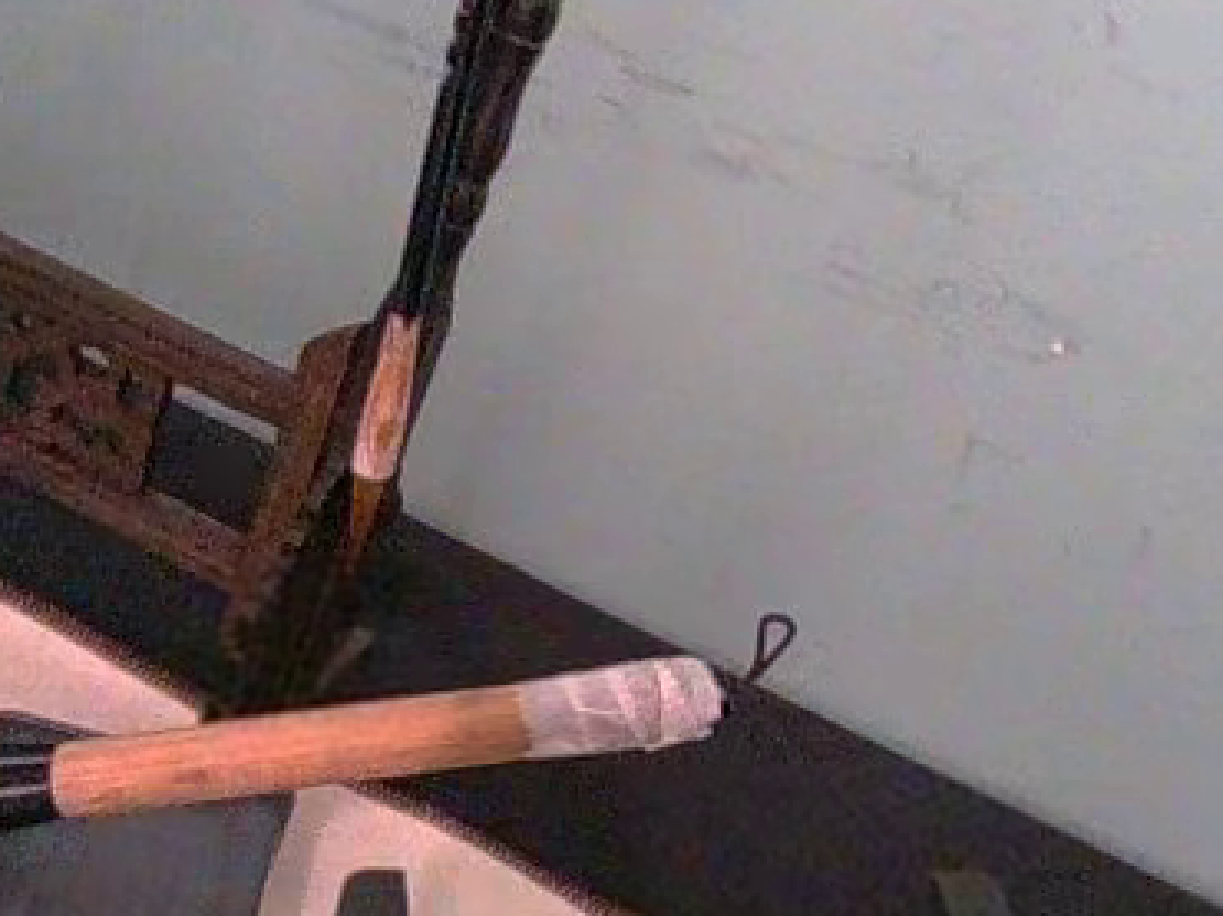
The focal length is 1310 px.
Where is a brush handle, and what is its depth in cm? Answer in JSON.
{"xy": [652, 699], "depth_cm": 22.2}
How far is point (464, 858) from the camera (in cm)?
34.0
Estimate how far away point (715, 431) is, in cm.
45.6
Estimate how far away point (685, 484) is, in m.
0.465
